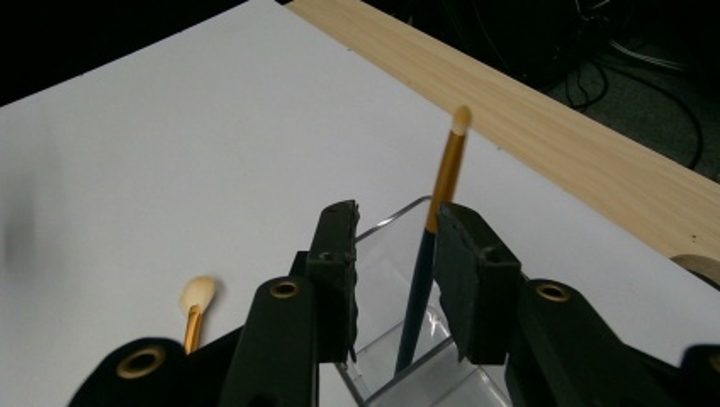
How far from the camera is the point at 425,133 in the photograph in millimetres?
299

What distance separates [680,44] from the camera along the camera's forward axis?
1361 mm

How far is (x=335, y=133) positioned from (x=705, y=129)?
1.398m

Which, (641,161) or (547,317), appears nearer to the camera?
(547,317)

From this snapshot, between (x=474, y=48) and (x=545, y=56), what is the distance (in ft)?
0.796

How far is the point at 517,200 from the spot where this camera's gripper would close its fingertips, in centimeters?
17.0

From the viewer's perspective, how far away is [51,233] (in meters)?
0.289

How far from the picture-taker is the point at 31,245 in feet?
0.934

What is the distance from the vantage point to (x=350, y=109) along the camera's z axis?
0.327 metres

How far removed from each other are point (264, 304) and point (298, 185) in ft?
0.718

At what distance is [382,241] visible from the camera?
0.134 metres

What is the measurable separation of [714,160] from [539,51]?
1.980ft

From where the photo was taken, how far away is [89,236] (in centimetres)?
28.1

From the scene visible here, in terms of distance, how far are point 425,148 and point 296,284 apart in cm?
23.3

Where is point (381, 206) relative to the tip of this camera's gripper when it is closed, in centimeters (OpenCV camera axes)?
(0.6, -0.5, 14.6)

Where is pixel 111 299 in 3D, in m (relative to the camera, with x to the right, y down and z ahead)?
(-0.166, 0.064, 0.244)

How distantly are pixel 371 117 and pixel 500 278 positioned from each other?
0.858 feet

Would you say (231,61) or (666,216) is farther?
(231,61)

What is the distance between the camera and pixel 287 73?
37.5cm

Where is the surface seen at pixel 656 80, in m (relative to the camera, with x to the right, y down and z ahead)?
(1.061, -0.440, 1.309)

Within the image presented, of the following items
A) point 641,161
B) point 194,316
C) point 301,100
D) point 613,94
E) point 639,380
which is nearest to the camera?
point 639,380

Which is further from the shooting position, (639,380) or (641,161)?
(641,161)

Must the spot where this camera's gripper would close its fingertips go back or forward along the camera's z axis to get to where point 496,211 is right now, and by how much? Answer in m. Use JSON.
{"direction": "forward", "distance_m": 0.136}

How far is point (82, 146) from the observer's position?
1.152ft

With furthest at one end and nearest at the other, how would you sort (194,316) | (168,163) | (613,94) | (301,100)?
(613,94), (301,100), (168,163), (194,316)

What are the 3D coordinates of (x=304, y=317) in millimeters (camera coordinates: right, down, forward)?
(-9, 19, 62)

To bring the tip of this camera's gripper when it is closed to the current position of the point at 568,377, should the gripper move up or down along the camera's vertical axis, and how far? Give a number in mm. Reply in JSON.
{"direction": "down", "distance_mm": 17}
